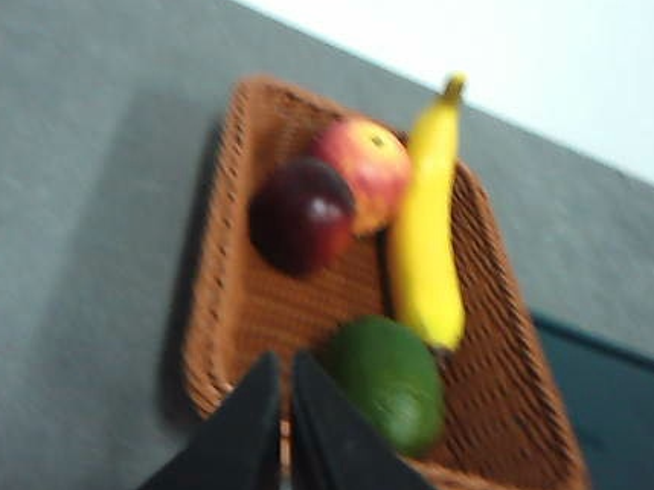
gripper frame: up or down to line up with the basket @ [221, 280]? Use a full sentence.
In the gripper frame, pointing straight at the basket @ [221, 280] requires the gripper to move down.
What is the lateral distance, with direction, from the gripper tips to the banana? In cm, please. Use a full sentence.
Measured sideways from the fingers, the position of the banana is 8.8 centimeters right.
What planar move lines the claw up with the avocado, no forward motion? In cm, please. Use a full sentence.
Aiming the tool tip at the avocado without moving forward requires 4.6 centimeters right and 11.0 centimeters down.
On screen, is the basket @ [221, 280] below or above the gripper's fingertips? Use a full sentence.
The basket @ [221, 280] appears above the gripper's fingertips in the shot.
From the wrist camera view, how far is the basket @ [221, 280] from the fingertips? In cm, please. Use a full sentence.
The Euclidean distance from the gripper fingertips to the basket is 18.7 centimeters.
